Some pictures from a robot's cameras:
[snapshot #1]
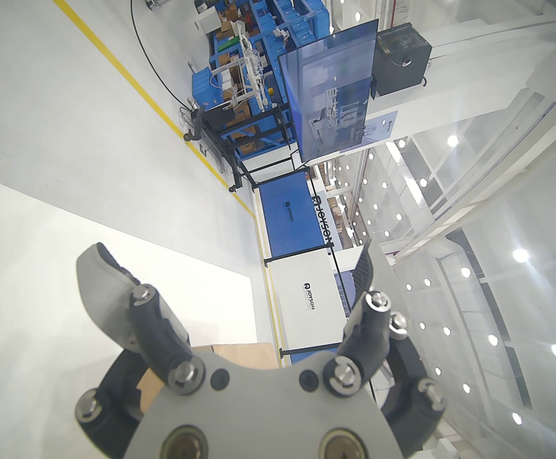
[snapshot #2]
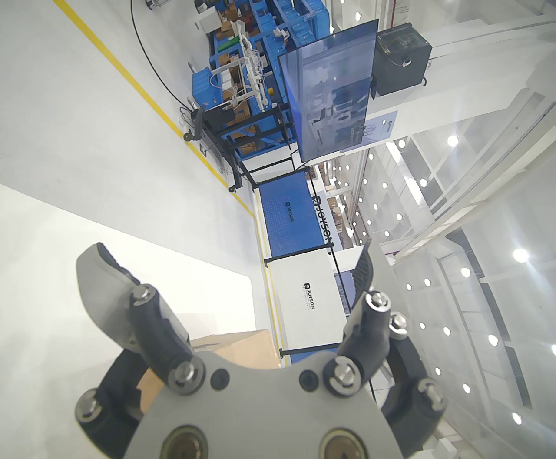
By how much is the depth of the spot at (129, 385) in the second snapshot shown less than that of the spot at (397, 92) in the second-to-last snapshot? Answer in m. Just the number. 2.90
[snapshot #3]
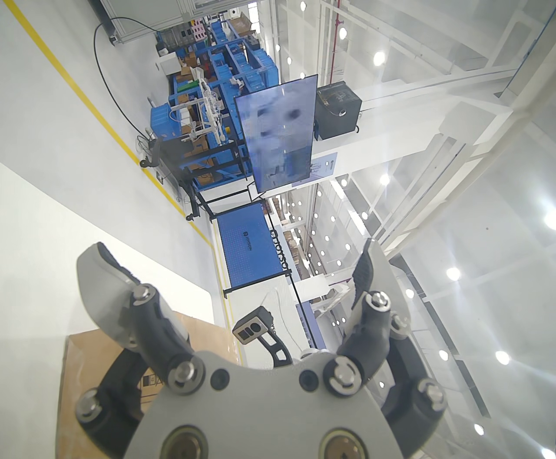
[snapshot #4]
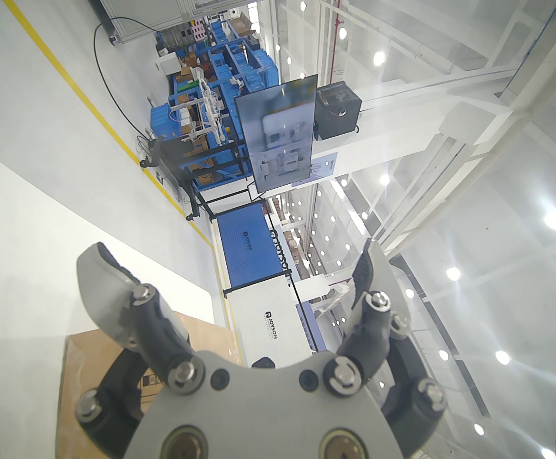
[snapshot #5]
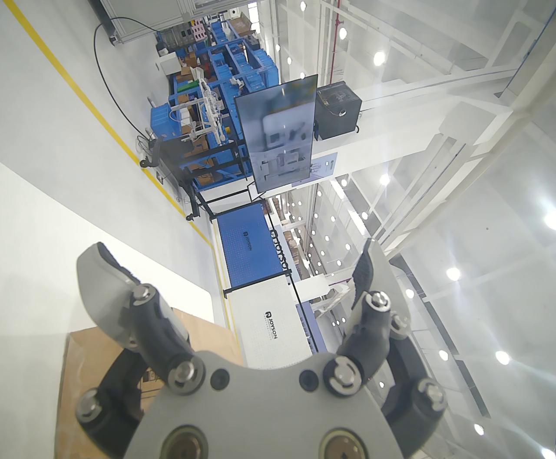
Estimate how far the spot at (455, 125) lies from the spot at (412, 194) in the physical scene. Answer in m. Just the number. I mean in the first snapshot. 1.58
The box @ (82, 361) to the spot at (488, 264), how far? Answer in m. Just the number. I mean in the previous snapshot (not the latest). 6.18
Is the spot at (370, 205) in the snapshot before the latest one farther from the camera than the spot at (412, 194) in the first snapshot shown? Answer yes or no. yes
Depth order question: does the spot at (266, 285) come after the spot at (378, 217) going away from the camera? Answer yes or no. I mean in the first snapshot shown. no
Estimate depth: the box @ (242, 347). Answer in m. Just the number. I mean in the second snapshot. 0.37
